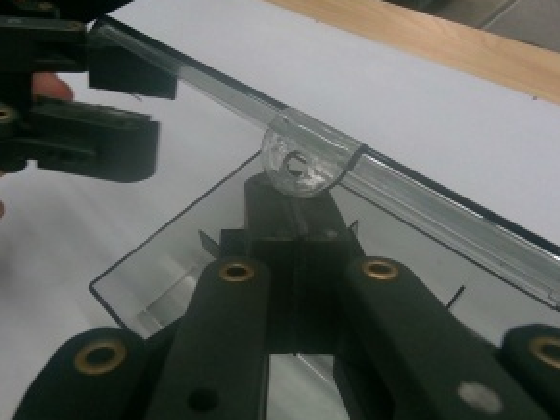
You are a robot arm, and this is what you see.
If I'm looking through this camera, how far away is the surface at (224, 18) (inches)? 16.5 in.
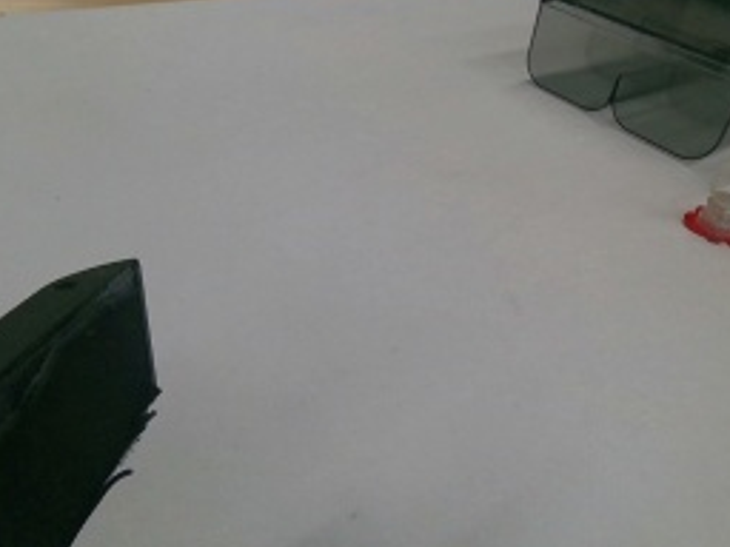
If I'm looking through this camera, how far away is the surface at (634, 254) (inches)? 9.2 in.
